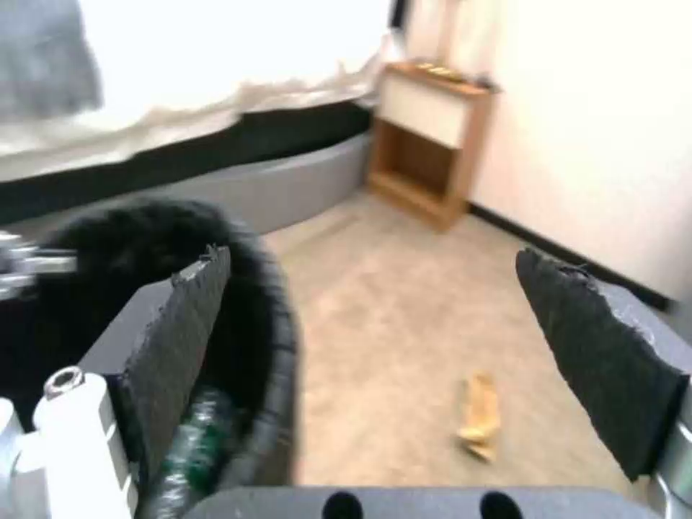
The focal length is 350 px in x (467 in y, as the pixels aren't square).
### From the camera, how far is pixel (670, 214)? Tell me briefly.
Close to 126.3 centimeters.

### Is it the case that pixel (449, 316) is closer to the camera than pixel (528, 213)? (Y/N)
Y

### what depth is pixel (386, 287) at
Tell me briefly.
Looks like 111.7 centimeters.

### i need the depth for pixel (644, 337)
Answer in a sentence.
The depth is 7.8 centimeters.

